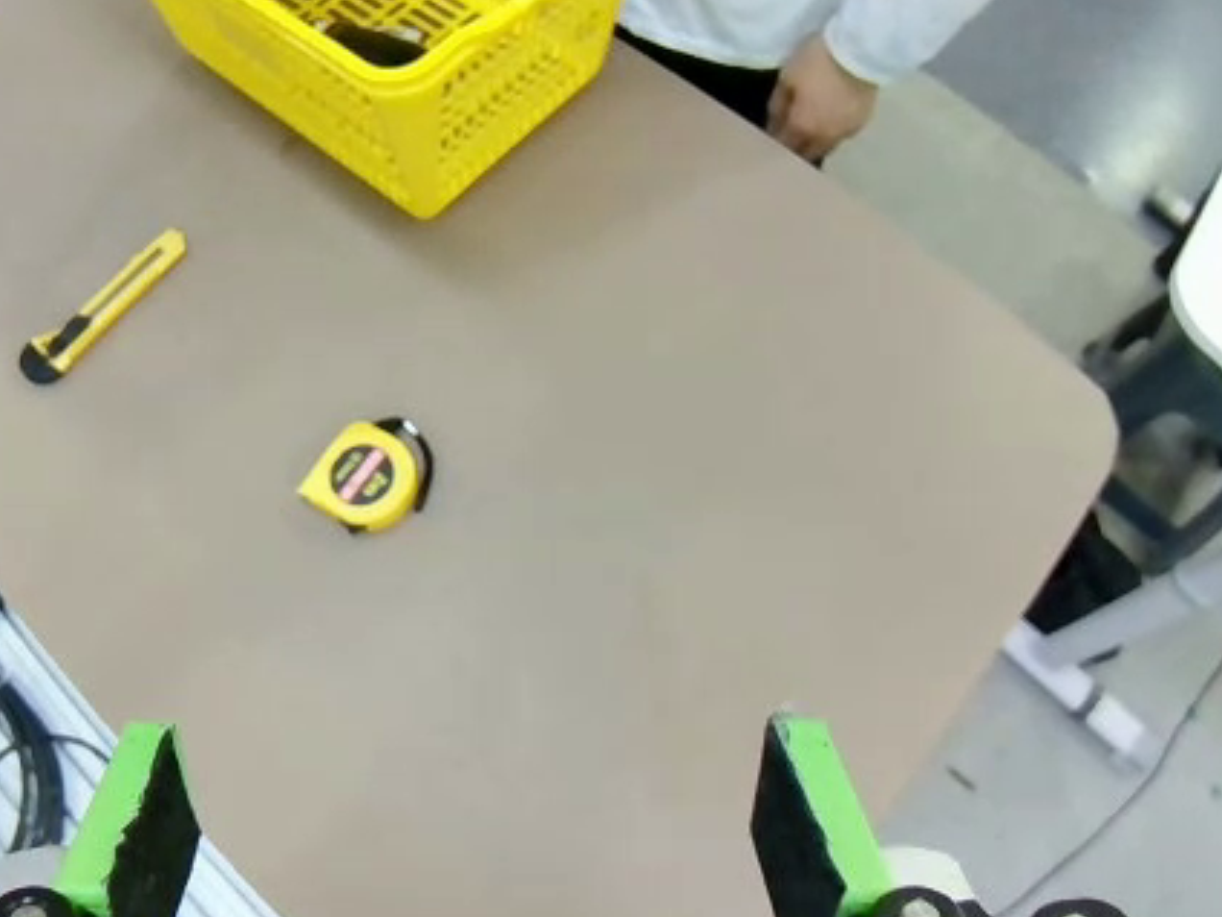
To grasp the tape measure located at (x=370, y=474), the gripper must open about 0.066 metres.
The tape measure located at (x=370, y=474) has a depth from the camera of 0.612 metres.
